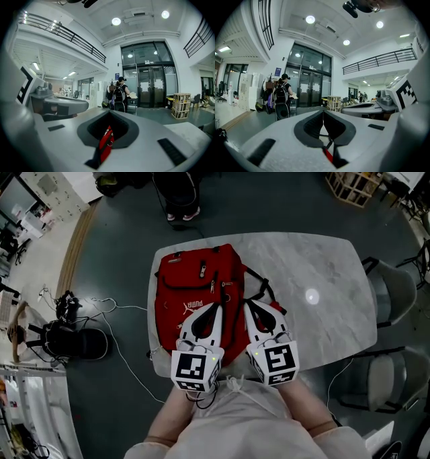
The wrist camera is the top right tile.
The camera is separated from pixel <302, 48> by 3.15 meters.
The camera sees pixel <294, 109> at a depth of 2.10 meters.
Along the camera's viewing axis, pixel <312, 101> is 3.30 meters out.
